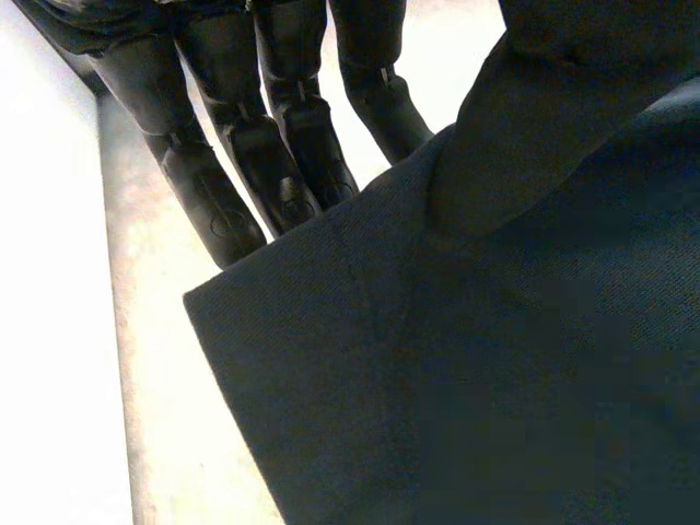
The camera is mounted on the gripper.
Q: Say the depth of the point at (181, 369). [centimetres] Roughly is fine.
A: 64 cm.
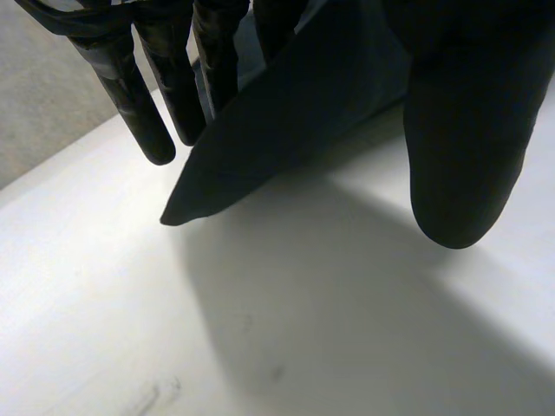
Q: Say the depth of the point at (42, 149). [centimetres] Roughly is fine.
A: 57 cm.
